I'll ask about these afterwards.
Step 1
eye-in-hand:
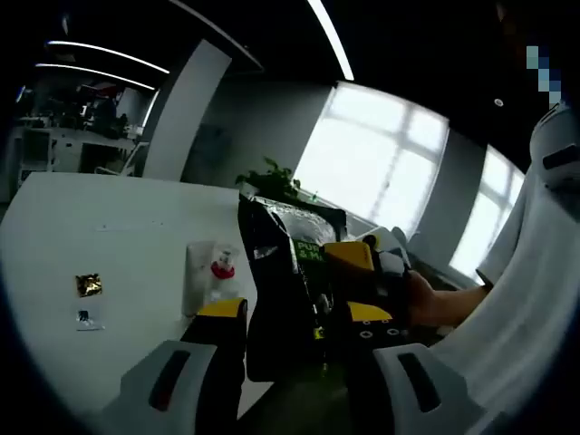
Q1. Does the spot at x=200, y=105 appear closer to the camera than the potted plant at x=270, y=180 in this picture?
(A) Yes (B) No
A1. B

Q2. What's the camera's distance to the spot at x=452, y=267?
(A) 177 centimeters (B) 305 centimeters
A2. A

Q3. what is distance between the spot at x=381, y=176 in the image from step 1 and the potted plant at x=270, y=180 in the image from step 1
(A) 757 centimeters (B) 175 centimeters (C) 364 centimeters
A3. B

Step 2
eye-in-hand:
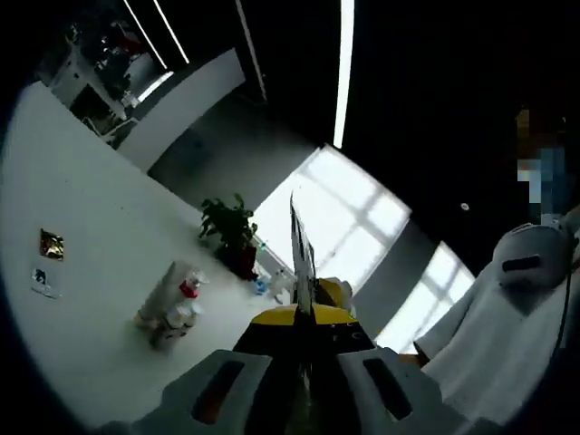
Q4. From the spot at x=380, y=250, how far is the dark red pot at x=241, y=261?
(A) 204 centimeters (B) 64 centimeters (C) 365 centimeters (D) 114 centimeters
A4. A

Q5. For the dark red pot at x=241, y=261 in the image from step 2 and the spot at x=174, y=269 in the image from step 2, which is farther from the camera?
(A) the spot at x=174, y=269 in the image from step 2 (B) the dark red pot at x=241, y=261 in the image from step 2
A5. B

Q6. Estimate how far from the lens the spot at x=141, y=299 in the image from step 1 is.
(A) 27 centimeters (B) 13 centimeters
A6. A

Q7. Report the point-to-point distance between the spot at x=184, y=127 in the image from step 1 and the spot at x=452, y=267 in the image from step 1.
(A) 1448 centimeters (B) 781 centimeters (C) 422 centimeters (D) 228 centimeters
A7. C

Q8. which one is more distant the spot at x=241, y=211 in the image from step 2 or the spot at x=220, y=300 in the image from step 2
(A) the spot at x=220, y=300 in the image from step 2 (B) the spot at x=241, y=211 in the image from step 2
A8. B

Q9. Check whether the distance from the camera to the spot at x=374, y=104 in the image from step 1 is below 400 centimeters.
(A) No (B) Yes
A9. B

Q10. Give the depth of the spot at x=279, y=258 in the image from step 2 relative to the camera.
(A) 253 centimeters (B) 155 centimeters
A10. A

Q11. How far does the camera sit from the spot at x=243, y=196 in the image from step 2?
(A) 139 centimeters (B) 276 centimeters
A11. B

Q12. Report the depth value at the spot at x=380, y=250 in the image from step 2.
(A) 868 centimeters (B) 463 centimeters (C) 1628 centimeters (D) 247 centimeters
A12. D

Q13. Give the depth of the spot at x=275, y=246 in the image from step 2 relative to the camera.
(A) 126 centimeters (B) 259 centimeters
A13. B

